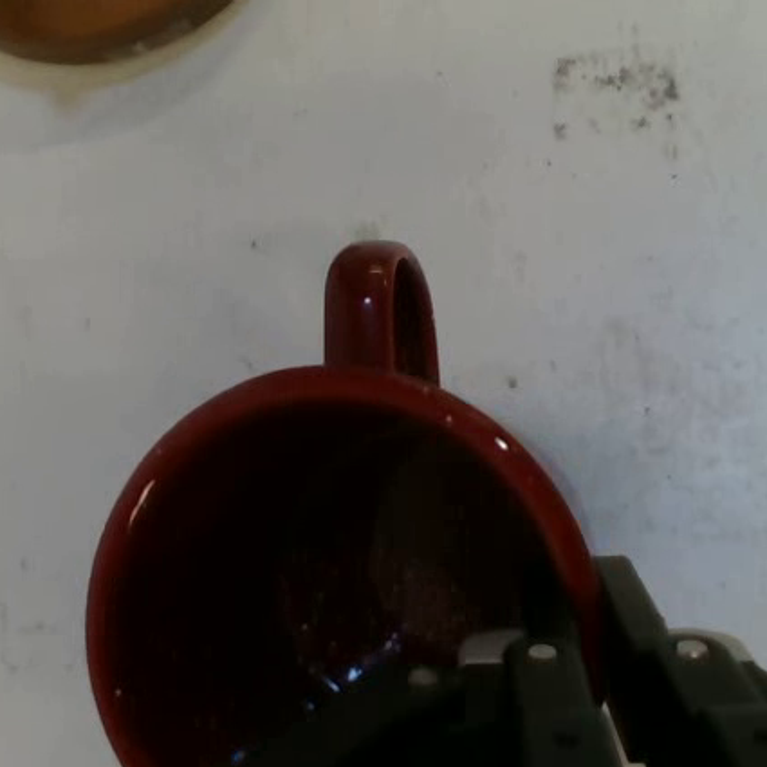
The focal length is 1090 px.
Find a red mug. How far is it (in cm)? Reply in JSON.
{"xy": [336, 522], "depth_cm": 24.6}
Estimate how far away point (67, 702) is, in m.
0.306
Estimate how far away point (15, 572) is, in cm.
31.6
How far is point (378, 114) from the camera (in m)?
0.318
